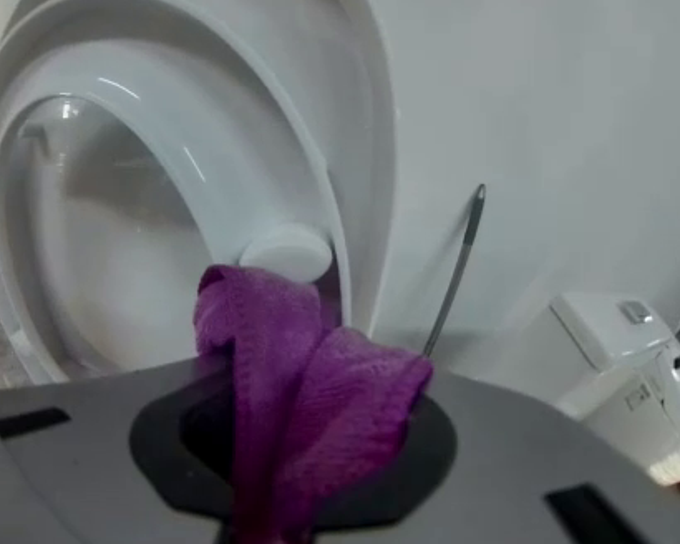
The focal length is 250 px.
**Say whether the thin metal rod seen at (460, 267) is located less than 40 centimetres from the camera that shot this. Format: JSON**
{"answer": false}

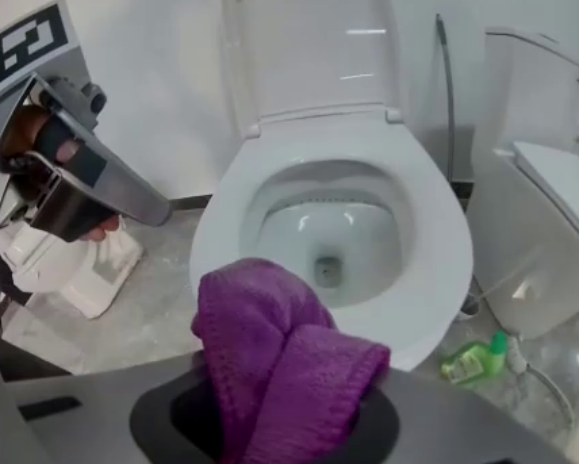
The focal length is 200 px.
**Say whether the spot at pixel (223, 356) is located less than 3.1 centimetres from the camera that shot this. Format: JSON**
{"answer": false}

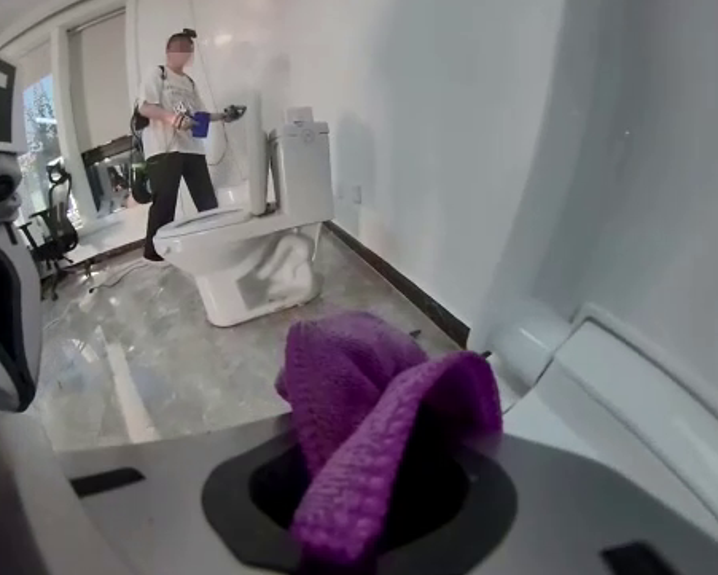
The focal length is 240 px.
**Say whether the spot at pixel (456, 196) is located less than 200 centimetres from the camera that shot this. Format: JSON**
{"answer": true}

